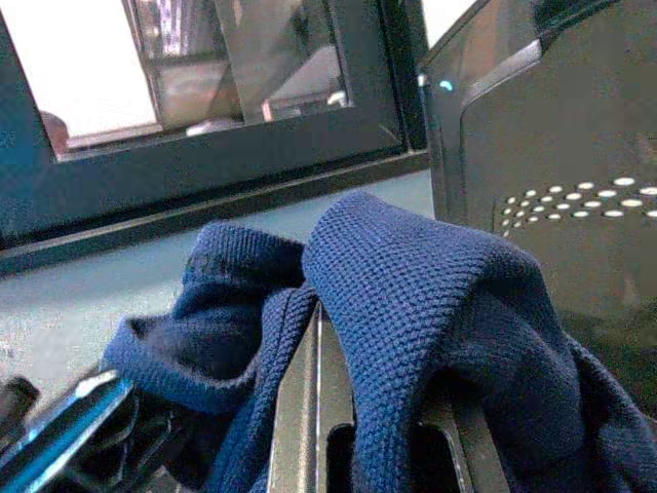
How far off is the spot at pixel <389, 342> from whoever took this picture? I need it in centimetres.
6.6 centimeters
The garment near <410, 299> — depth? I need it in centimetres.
6.7 centimeters
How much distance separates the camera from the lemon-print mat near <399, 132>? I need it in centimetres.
There isn't a lemon-print mat in this view.
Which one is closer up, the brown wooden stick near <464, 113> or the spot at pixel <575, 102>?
I can't spot any brown wooden stick.
